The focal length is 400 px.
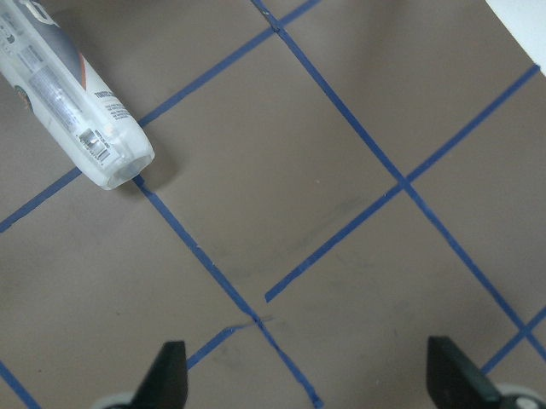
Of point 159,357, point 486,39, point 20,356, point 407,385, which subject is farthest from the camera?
point 486,39

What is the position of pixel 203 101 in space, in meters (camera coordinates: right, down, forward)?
(-0.081, -0.120, 0.456)

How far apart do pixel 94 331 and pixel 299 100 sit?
348 mm

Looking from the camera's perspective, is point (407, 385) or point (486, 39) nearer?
point (407, 385)

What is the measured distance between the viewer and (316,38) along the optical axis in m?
0.473

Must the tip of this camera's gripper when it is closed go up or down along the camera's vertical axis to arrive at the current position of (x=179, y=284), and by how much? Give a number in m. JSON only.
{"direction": "down", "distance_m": 0.030}

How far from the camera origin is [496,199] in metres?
0.486

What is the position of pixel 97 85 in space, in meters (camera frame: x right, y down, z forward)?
(-0.170, -0.116, 0.382)

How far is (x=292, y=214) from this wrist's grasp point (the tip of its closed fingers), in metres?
0.303

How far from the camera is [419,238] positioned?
0.473 meters

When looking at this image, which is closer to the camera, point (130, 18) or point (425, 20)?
point (130, 18)

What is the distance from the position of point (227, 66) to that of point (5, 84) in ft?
0.807

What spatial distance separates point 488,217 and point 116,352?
0.462 metres

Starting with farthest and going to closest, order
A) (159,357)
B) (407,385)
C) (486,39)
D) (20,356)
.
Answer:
(486,39) → (407,385) → (20,356) → (159,357)

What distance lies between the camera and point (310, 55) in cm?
47.1

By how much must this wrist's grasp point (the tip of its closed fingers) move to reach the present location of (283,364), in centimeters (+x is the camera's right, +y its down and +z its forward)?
(-0.1, 12.3, 29.1)

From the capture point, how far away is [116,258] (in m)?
0.438

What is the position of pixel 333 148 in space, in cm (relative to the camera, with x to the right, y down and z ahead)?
(7.1, -6.8, 46.8)

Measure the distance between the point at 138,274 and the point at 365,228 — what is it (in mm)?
265

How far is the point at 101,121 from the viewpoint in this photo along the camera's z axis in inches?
14.79

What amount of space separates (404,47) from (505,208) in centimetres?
23.4

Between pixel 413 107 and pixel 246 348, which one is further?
pixel 413 107

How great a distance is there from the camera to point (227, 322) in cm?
44.7

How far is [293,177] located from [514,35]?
34.0 centimetres

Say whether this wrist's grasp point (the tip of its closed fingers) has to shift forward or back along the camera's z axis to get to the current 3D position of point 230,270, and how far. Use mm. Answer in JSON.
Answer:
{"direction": "forward", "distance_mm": 290}

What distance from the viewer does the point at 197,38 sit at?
458mm

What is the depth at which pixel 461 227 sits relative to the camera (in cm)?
47.9
